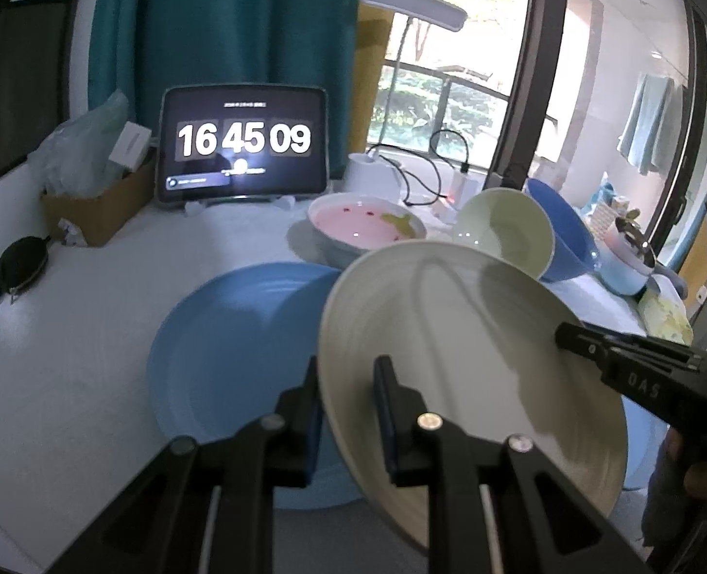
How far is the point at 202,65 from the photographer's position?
0.32 metres

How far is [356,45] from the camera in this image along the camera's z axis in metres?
0.33

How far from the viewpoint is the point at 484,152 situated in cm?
197.1

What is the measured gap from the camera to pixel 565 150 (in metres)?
1.69

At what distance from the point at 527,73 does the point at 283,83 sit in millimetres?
502

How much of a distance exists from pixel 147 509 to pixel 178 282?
0.784ft

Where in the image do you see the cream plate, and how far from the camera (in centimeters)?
[471,366], 15.4 centimeters

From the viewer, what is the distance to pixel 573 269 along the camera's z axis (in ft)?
1.00

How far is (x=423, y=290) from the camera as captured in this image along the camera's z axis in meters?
0.18

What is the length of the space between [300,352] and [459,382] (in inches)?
4.52

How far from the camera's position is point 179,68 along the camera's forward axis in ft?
1.02

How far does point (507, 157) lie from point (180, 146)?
2.057 feet

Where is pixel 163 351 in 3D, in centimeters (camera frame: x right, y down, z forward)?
(-12.4, 4.2, 16.2)

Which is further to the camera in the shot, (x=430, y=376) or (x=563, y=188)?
(x=563, y=188)

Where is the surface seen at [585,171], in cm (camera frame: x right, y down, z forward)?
(191.4, -95.6, 175.7)

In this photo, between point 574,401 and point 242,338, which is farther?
point 242,338

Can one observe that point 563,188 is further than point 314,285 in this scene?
Yes

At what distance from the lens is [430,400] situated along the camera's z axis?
0.433 feet
